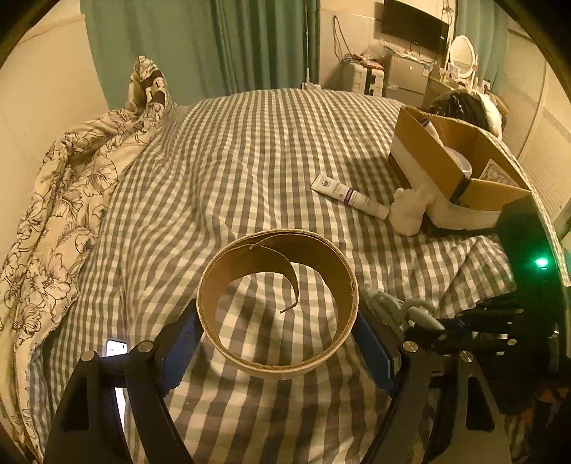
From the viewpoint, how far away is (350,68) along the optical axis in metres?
1.300

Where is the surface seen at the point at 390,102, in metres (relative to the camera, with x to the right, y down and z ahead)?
(0.328, -0.407, 0.498)

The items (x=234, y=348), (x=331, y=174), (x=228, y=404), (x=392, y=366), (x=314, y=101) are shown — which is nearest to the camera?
(x=392, y=366)

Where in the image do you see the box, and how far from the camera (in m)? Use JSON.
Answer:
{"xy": [460, 168], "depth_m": 0.169}

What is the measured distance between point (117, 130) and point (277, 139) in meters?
0.381

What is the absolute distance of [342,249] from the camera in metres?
0.257

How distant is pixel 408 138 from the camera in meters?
0.261

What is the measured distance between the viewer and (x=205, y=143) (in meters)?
0.374

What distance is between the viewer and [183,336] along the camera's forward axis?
0.080m

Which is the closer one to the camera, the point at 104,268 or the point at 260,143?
the point at 104,268

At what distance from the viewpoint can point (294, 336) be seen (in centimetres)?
16.1

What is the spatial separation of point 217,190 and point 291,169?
118mm

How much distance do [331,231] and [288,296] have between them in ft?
0.344

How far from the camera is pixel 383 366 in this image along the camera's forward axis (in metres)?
0.067

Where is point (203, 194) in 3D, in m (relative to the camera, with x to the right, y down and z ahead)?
(-0.107, -0.063, 0.289)

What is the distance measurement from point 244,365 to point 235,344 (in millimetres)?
62

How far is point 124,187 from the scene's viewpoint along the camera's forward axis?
30.4 centimetres
